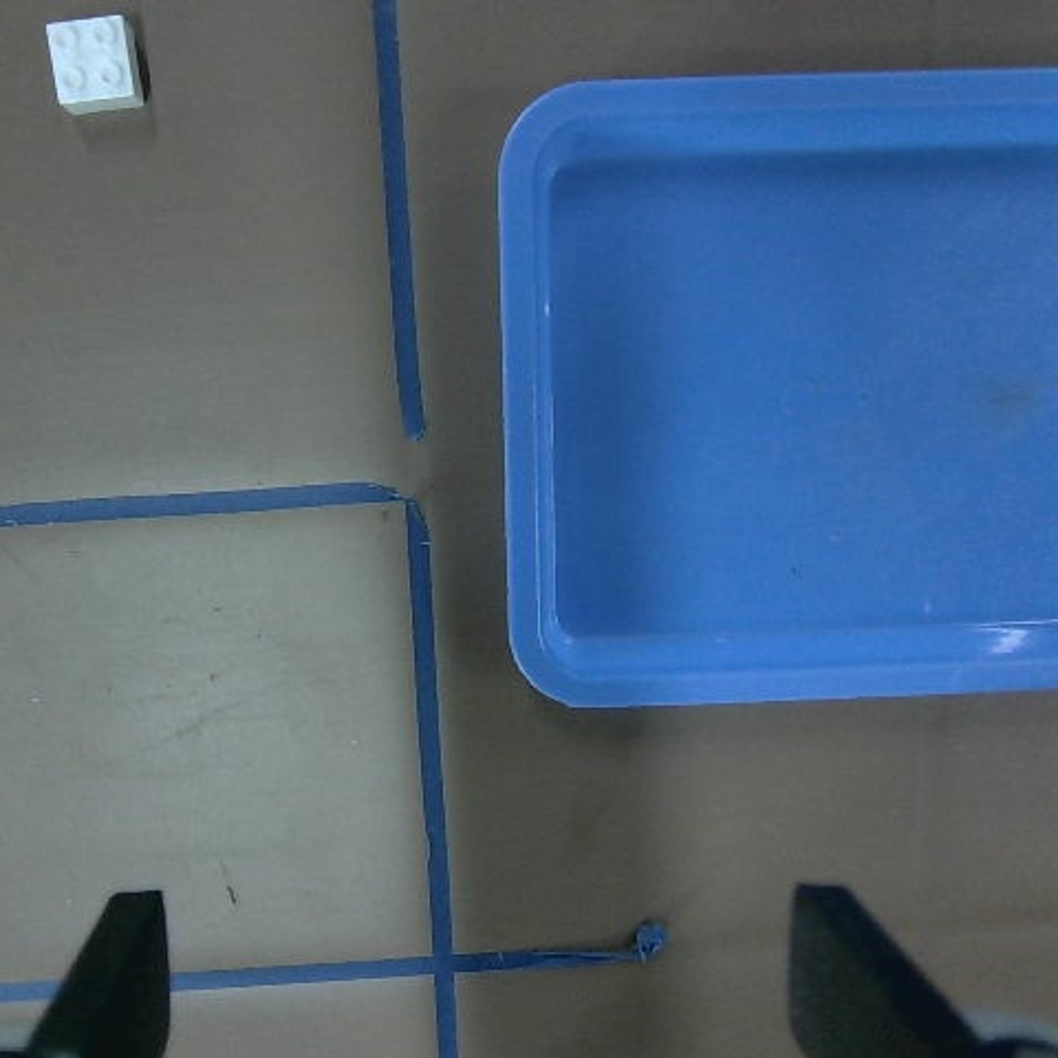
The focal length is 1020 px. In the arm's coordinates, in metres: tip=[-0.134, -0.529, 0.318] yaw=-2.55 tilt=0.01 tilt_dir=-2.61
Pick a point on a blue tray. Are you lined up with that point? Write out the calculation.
Blue tray: at (803, 303)
Spot straight below the gripper: (428, 577)
Error right in the picture: about 0.171 m
Error up in the picture: about 0.122 m
Picture right, in the arm's axes = (cos(yaw), sin(yaw)) = (cos(-2.55), sin(-2.55)) = (-0.830, -0.558)
Picture up, in the arm's axes = (-sin(yaw), cos(yaw)) = (0.558, -0.830)
Move = error right * picture right + error up * picture up = 0.171 * (-0.830, -0.558) + 0.122 * (0.558, -0.830) = (-0.074, -0.197) m
Target = tip + move = (-0.134, -0.529) + (-0.074, -0.197) = (-0.208, -0.726) m
Length of the move = sqrt((-0.074)^2 + (-0.197)^2) = 0.210 m
Lined up (within 0.02 m)? 0.210 >= 0.02, so no
